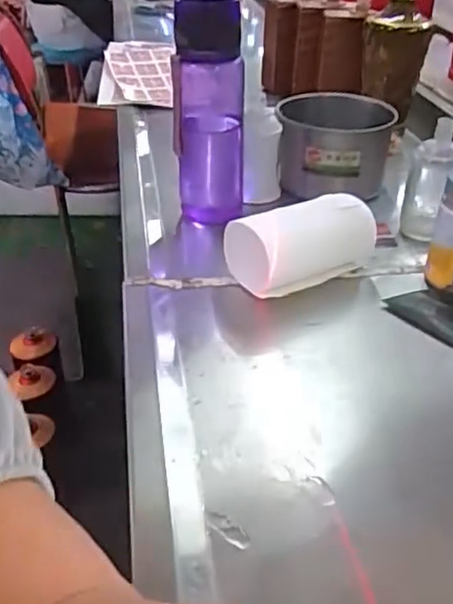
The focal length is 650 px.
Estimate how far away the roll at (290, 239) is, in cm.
62.3
